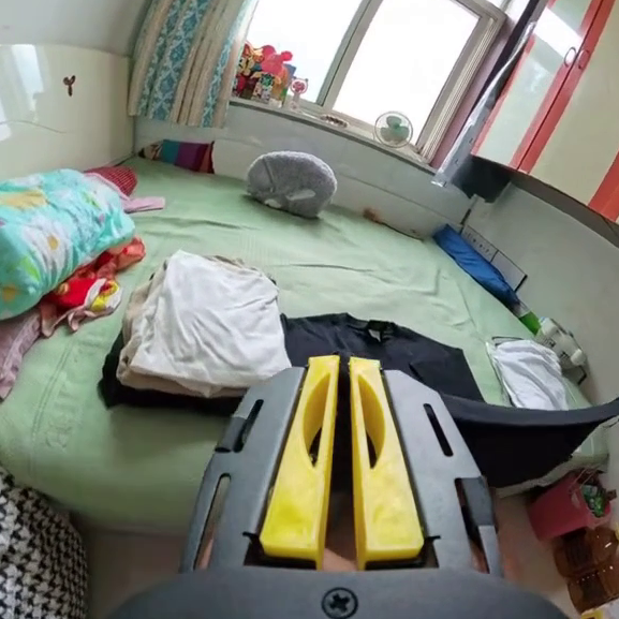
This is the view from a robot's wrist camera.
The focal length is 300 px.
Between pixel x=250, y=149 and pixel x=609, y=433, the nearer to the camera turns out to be pixel x=609, y=433.
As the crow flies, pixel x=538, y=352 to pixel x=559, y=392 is 164 millimetres.
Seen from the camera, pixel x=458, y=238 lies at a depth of 2081 millimetres.
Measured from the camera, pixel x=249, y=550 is 53 millimetres away.
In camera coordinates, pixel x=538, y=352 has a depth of 876 millimetres.
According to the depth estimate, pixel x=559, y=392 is 783 millimetres from the camera.
